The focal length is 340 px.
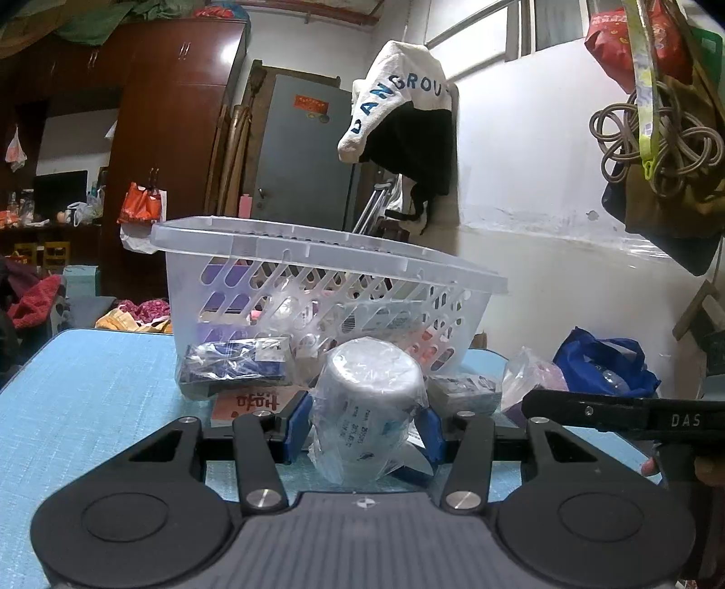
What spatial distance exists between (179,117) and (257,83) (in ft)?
2.75

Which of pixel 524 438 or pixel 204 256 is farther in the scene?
pixel 204 256

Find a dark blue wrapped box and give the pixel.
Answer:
[236,367]

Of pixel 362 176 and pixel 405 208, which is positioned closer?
pixel 405 208

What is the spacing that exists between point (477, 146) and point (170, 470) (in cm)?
133.2

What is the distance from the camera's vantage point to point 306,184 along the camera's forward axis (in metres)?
2.42

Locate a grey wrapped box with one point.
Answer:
(461,392)

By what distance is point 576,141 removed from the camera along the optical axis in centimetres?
68.8

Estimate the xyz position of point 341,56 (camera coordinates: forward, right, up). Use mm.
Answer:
(2273, -184, 2310)

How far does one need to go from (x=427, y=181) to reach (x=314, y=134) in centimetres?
153.7

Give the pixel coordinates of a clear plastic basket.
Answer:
(316, 253)

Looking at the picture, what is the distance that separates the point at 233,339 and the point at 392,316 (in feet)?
0.38

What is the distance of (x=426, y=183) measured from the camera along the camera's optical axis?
1225 mm

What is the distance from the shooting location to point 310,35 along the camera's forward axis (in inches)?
83.90

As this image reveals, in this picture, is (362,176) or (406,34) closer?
(406,34)

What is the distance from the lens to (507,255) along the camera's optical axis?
0.98 metres

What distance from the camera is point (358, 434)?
0.427 ft

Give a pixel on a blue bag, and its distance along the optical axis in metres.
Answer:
(602,362), 0.613 metres

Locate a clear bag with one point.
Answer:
[530, 376]

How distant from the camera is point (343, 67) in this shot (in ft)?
7.60

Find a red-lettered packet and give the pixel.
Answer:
(249, 400)

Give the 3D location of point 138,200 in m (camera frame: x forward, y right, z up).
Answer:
(1.727, -1.442, 0.782)

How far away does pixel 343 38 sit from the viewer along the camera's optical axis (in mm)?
2213
